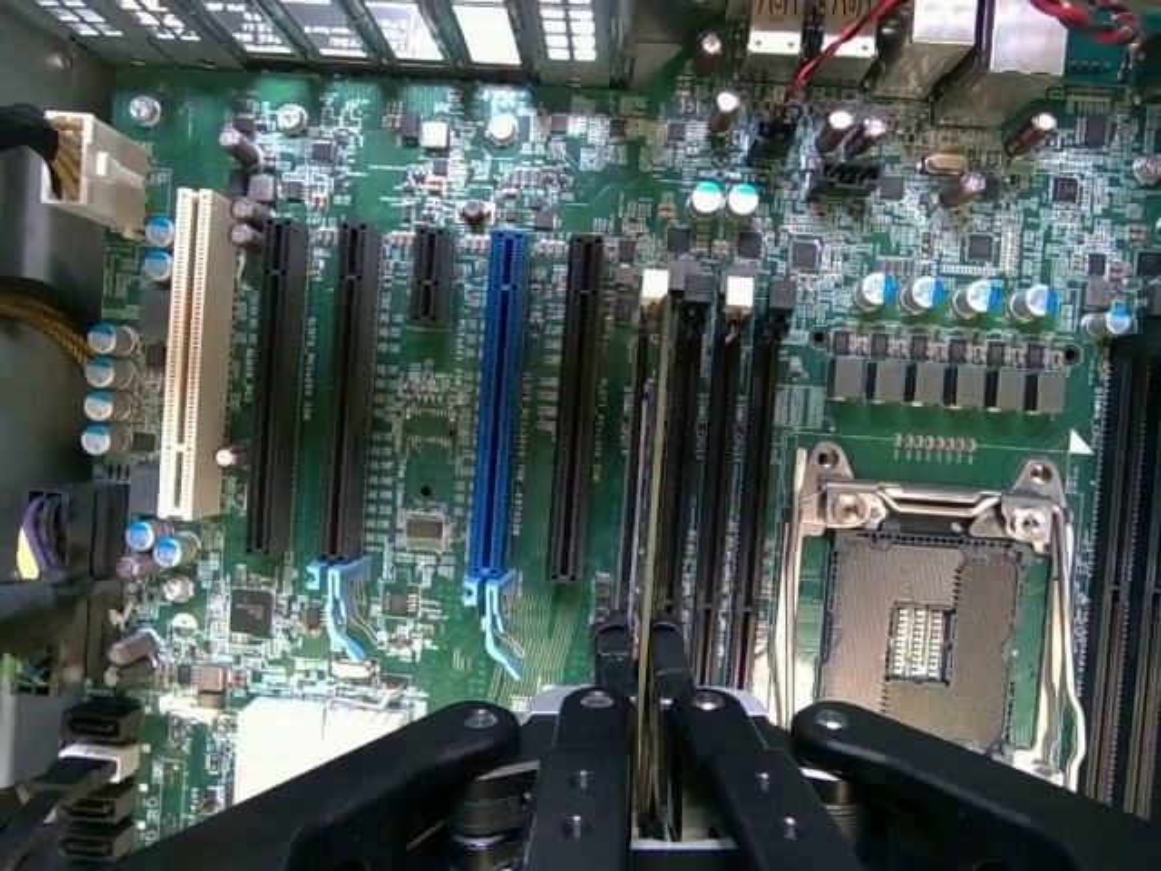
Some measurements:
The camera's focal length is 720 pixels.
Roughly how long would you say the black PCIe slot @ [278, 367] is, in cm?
9.0 centimeters
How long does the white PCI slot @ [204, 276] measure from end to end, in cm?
8.5 centimeters
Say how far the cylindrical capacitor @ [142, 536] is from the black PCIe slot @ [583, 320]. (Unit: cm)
13.3 centimeters
